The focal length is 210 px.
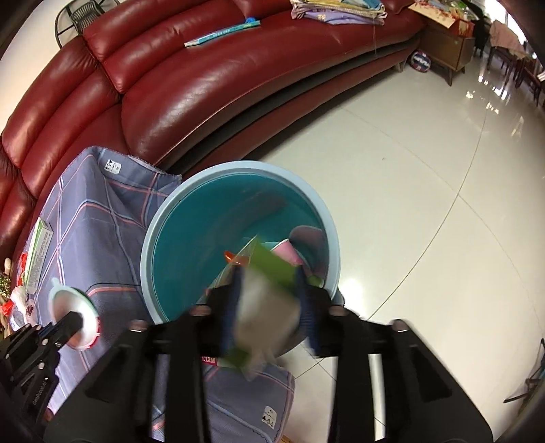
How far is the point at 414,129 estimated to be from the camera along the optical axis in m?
0.721

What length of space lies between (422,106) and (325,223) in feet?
3.713

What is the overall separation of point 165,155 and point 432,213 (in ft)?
2.754

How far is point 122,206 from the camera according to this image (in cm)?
33.8

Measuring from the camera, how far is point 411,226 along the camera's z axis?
1.882 feet

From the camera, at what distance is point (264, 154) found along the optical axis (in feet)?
2.662

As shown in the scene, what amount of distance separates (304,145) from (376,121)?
0.369 meters

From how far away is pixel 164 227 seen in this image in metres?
0.253

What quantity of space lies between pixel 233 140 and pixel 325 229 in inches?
18.90

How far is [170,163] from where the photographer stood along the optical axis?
1.547 feet

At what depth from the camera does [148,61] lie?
59.3 centimetres

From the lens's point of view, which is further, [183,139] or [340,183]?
[340,183]

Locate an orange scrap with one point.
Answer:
(235, 259)

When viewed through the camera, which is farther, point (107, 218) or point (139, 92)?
point (139, 92)

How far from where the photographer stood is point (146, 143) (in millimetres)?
406

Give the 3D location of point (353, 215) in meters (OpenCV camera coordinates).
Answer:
(0.269, -0.015, 0.635)

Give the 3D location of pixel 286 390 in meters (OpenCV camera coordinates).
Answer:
(0.033, 0.341, 0.314)

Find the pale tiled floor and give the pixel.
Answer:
(426,191)

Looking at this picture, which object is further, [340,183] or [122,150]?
[340,183]
